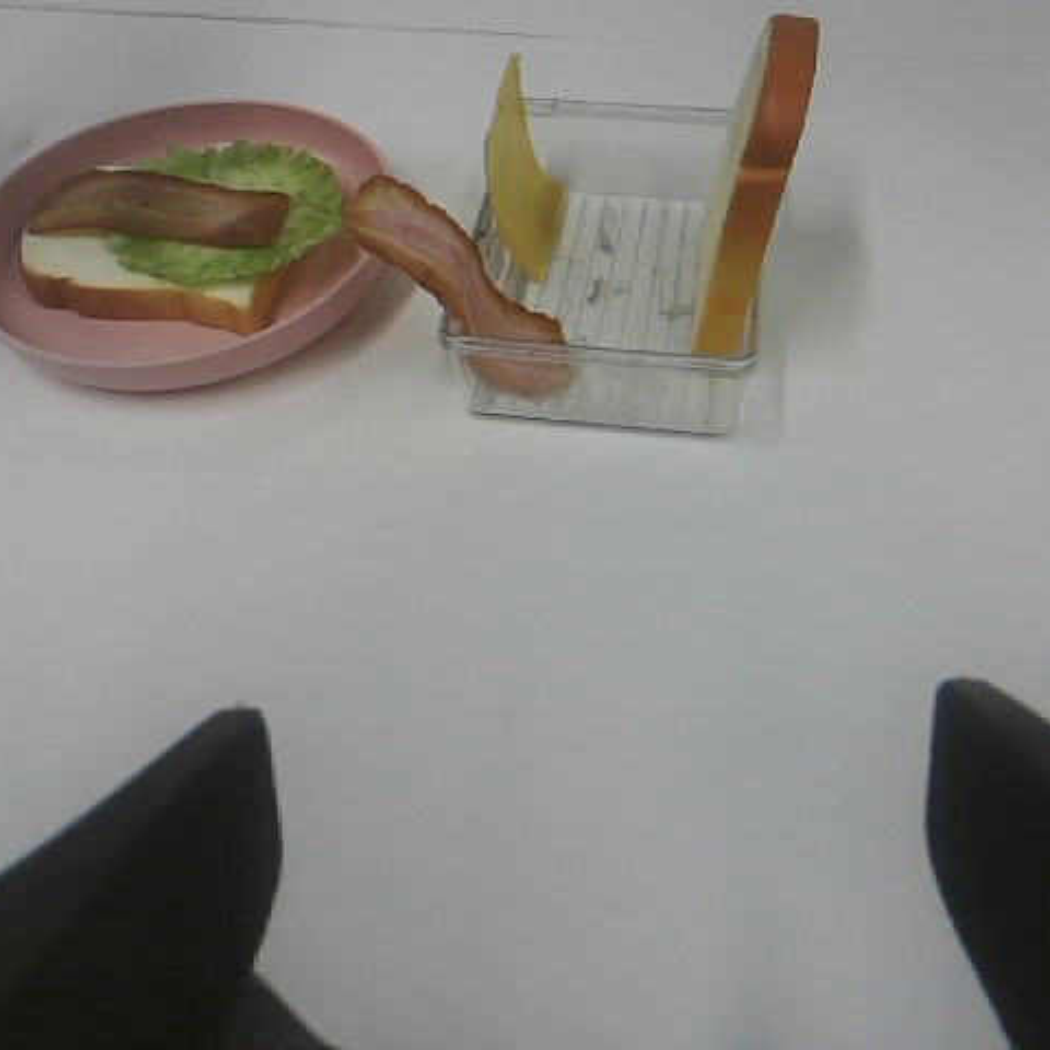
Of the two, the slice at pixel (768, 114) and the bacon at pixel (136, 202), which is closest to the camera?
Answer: slice
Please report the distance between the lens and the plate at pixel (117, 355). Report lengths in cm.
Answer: 50.9
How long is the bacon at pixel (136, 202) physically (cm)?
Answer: 12.1
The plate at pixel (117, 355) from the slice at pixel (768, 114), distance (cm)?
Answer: 31.1
